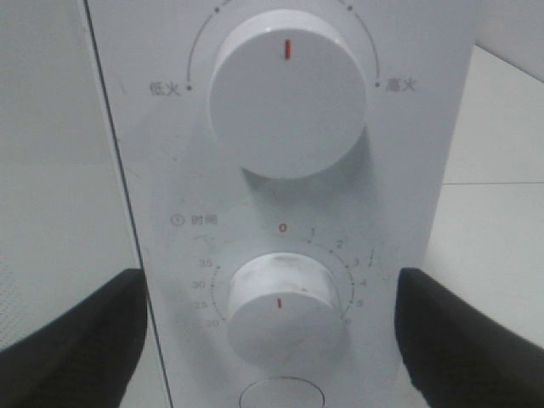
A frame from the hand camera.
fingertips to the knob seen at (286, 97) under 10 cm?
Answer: Yes.
